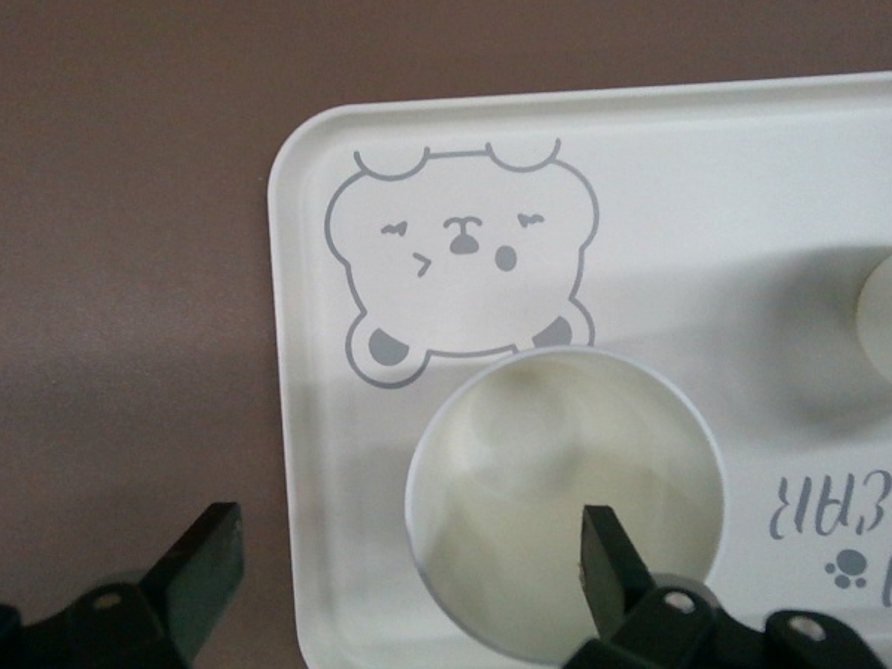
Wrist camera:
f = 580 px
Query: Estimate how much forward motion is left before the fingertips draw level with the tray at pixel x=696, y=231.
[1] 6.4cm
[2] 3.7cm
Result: [1]
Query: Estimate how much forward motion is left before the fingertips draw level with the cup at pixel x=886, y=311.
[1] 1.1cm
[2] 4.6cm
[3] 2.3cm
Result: [2]
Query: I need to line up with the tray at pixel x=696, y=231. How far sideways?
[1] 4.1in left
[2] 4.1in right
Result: [2]
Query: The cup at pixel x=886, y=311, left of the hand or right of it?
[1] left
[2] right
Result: [2]
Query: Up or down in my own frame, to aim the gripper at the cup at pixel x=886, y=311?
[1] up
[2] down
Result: [1]
